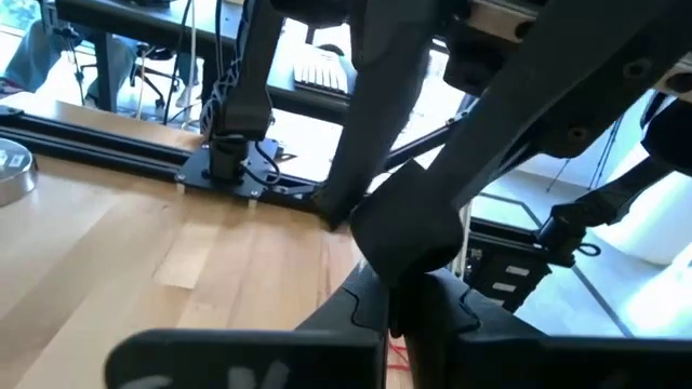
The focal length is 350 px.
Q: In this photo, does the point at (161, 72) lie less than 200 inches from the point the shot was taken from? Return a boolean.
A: True
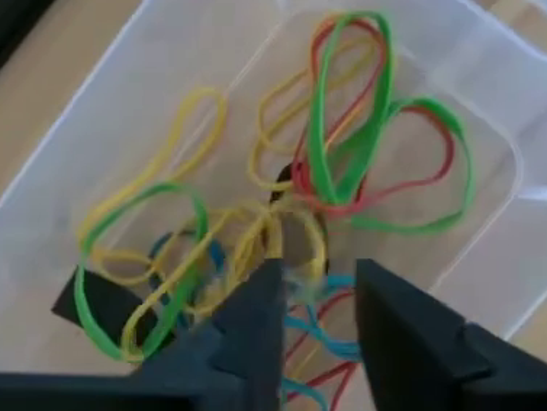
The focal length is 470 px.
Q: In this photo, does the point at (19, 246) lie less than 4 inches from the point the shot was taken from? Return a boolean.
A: False
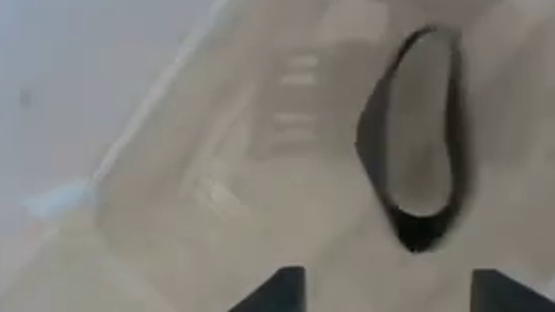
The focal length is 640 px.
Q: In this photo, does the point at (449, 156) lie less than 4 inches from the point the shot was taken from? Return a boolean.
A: False
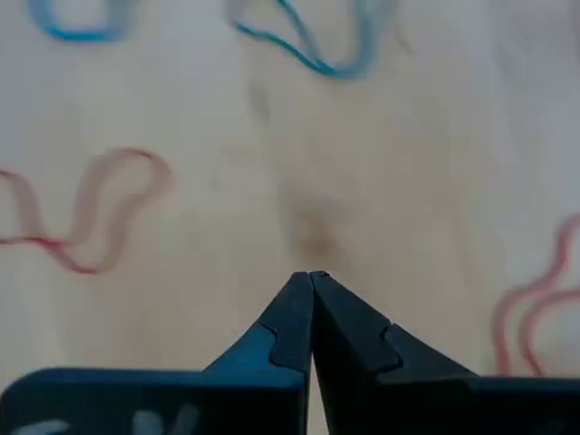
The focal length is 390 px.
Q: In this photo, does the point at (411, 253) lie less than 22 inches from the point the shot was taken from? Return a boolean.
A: True
